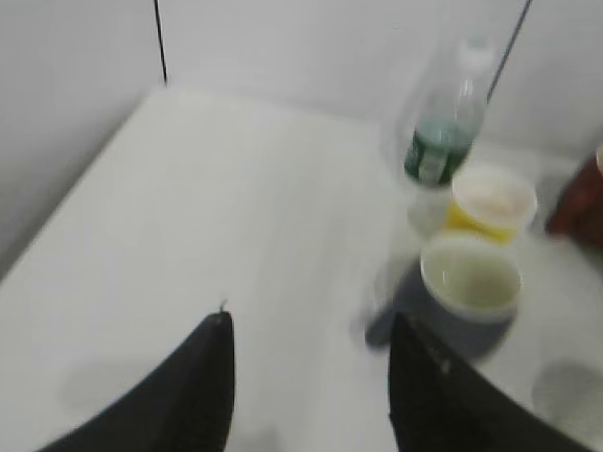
Would you say the spot at pixel (191, 439) or the spot at pixel (0, 56) is farther from the camera?
The spot at pixel (0, 56).
Camera-to-spot at pixel (303, 24) range?
55.8cm.
Depth of the spot at pixel (592, 75) minus depth of the spot at pixel (27, 132)?
7.8cm.
Need depth of the spot at pixel (449, 406) from the camera.
8.0cm.
What's the z-distance of the spot at pixel (456, 362) from the camera?
9.4cm.
The spot at pixel (456, 362) is how far from the spot at pixel (27, 132)?
48.3cm.
